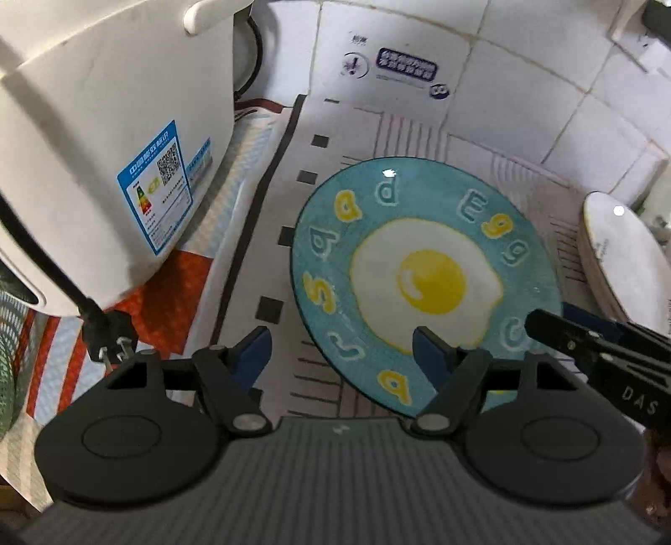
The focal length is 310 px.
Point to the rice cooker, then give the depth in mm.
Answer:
[105,138], 91 mm

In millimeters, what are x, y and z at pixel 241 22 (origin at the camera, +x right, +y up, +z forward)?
(-83, 206, 201)

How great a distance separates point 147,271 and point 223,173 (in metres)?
0.107

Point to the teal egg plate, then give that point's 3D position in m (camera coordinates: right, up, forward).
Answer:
[424,276], at (0.059, -0.008, 0.213)

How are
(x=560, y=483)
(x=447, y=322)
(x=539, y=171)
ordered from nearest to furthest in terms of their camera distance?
(x=560, y=483), (x=447, y=322), (x=539, y=171)

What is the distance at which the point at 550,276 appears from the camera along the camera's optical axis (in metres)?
0.202

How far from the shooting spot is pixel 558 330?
14.1 cm

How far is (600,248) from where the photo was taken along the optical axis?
247 mm

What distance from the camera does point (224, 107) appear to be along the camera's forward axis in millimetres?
184

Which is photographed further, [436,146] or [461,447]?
[436,146]

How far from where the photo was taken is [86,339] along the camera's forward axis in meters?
0.116

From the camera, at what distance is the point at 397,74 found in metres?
0.257

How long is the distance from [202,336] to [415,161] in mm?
195

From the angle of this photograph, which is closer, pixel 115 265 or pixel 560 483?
pixel 560 483

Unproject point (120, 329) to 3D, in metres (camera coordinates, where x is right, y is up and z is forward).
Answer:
(-0.106, -0.032, 0.125)

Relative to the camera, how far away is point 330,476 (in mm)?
47

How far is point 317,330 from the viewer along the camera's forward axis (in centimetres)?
15.6

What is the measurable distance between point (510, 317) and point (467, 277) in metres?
0.044

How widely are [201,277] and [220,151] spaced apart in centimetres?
8.8
